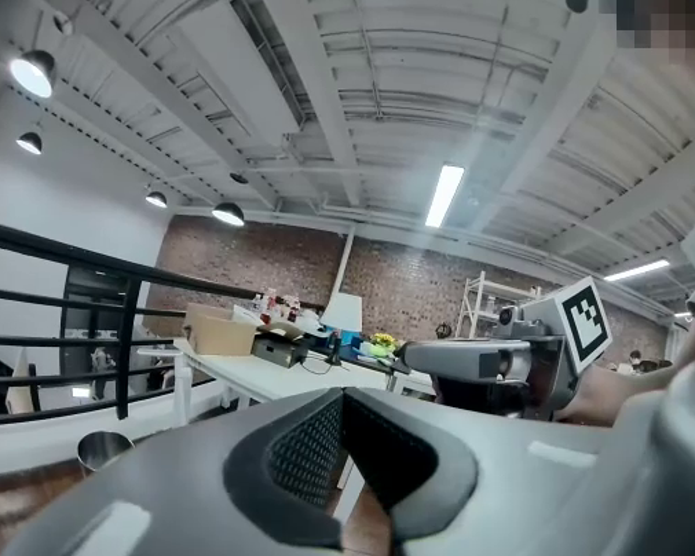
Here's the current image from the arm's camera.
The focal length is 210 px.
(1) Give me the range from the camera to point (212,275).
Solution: 4.36m
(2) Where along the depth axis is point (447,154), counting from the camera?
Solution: 2.13m
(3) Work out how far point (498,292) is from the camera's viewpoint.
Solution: 2.90m
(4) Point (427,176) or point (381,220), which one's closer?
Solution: point (427,176)
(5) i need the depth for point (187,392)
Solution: 0.66m
